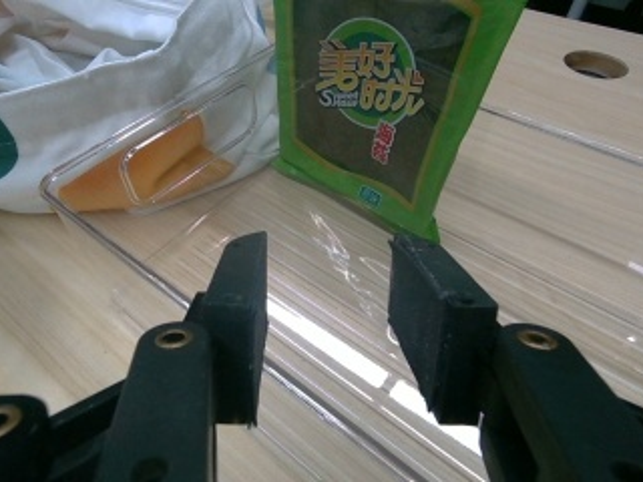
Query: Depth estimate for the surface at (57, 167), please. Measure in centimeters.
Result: 19.7 cm.
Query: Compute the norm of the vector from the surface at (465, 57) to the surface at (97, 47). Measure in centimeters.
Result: 31.5 cm.
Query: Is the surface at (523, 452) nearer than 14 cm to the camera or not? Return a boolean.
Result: True
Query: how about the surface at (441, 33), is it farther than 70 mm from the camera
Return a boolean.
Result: True
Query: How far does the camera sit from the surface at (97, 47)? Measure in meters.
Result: 0.350 m.
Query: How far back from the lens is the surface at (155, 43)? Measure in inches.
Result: 12.2 in.
